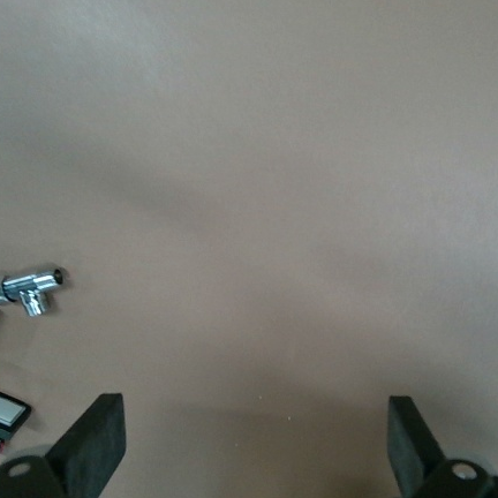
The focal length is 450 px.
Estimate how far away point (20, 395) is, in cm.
42.6
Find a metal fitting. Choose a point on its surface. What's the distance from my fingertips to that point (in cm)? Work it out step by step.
Where the fingertips would meet: at (255, 420), depth ≈ 16.4 cm
Metal fitting: at (30, 287), depth ≈ 38.4 cm
Ahead = object depth - fingertip depth = 38.4 - 16.4 = 22.0 cm
Right of the fingertips ≈ -20.9 cm
Down from the fingertips ≈ -3.1 cm
Straight-line distance = sqrt(ahead^2 + right^2 + down^2) = sqrt(22.0^2 + (-20.9)^2 + (-3.1)^2) = 30.5 cm
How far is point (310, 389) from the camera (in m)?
0.427
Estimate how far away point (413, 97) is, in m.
0.371
